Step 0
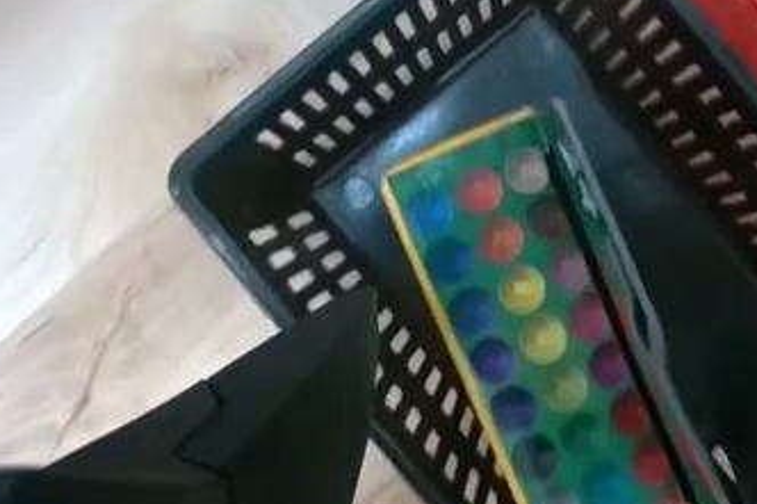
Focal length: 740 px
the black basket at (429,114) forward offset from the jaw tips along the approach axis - 10.8 centimetres
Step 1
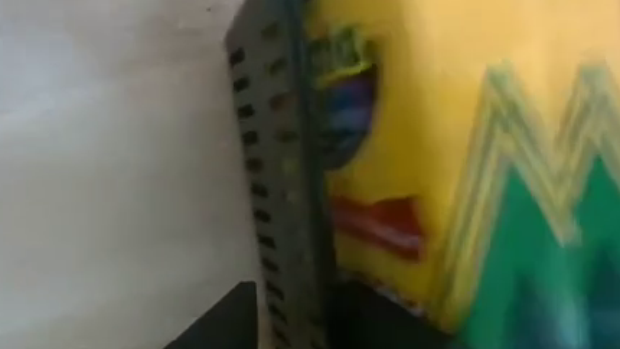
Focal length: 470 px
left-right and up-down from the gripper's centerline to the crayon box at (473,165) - right 2.6 centimetres, then up 3.6 centimetres
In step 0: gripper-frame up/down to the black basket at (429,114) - up 0.4 centimetres
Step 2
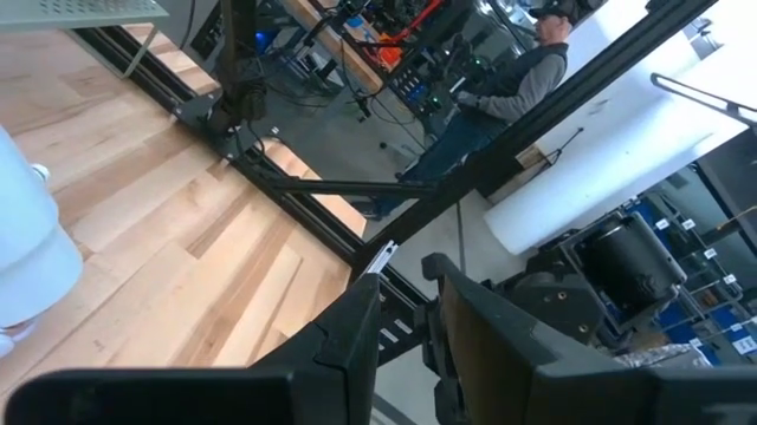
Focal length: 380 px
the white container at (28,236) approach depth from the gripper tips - 13.5 centimetres
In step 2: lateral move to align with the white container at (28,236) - left 24.5 centimetres
